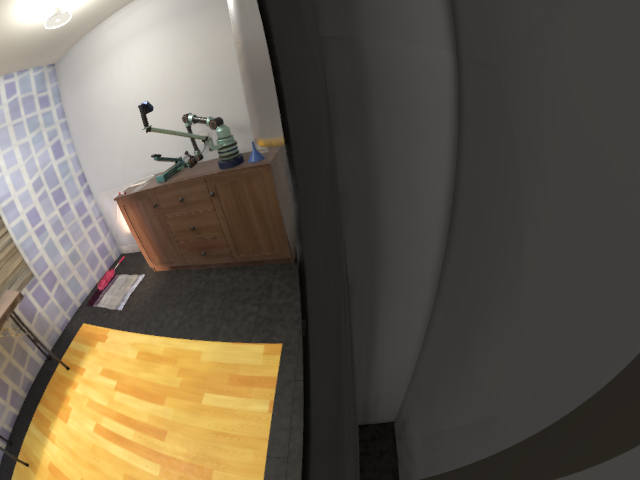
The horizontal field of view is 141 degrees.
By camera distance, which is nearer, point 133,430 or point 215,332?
point 133,430

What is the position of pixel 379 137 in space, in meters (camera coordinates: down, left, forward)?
(-0.124, -0.072, 0.291)

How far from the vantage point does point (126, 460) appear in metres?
0.720

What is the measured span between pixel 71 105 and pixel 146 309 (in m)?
2.202

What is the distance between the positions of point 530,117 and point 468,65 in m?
0.116

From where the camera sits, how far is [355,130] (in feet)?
0.944

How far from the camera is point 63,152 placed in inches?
62.51

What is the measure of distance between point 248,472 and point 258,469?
49mm

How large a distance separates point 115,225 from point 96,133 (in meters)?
1.057

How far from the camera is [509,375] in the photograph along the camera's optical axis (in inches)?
7.31

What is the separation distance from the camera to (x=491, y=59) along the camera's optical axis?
0.162 metres

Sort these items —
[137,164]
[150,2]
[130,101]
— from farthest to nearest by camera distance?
1. [137,164]
2. [130,101]
3. [150,2]

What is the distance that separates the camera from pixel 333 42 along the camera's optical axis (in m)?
0.228

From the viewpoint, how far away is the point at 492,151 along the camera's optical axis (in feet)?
0.683

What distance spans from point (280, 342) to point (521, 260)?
1376 millimetres

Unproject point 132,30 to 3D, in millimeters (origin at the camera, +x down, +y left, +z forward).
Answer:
(-1683, 1506, 1197)

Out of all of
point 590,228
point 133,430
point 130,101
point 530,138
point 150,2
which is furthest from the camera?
point 130,101

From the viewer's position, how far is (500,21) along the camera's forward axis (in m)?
0.125

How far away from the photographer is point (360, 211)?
0.350 meters

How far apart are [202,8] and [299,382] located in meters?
2.473

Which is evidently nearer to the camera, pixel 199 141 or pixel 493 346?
pixel 493 346

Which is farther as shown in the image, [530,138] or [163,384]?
[163,384]

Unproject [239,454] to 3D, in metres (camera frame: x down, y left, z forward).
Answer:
(0.960, 0.360, 0.843)
